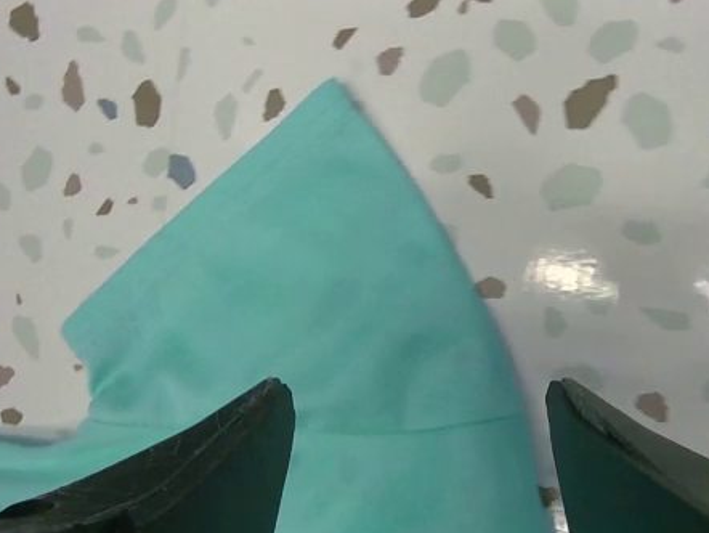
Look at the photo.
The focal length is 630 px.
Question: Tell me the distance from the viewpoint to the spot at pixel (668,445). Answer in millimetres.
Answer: about 94 millimetres

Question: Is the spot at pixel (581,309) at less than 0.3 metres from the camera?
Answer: yes

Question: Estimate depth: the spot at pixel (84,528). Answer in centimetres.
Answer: about 6.3 centimetres

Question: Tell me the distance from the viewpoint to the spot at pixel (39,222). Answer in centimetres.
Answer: about 30.1 centimetres

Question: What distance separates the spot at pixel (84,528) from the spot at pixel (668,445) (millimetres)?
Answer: about 83 millimetres

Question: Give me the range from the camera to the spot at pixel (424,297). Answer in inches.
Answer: about 8.9 inches

